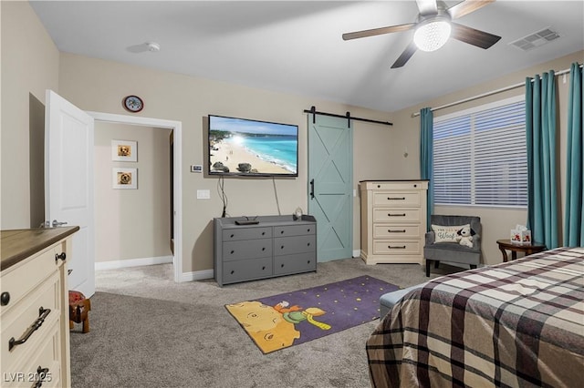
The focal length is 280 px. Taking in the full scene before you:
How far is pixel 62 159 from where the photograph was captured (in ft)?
8.39

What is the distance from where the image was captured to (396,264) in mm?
4379

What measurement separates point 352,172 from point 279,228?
190 centimetres

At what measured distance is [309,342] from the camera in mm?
2096

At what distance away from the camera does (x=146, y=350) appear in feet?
6.56

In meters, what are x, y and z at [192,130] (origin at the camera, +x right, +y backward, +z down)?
(-1.27, -3.64, -0.81)

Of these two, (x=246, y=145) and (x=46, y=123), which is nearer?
(x=46, y=123)

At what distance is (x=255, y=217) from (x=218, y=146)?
1.10m

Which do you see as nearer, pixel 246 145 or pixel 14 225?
pixel 14 225

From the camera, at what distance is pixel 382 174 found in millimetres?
5281

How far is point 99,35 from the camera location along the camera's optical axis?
2.66m

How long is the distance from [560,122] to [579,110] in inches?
9.5

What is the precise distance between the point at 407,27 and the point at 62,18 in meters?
2.82

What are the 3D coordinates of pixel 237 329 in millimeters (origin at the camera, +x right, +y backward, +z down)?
(-441, -2301, 1100)

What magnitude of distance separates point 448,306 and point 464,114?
12.7 ft

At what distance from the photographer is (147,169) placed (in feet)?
14.8

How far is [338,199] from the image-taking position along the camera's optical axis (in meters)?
4.73

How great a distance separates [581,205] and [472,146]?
1453 millimetres

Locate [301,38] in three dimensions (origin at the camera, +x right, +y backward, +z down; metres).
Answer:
(0.09, -2.73, -1.50)

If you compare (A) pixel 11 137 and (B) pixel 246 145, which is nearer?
(A) pixel 11 137

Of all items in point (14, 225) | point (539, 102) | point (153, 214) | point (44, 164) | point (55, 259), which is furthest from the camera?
point (153, 214)

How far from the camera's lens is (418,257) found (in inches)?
172

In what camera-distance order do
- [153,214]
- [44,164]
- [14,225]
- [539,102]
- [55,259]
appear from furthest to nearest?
[153,214]
[539,102]
[44,164]
[14,225]
[55,259]
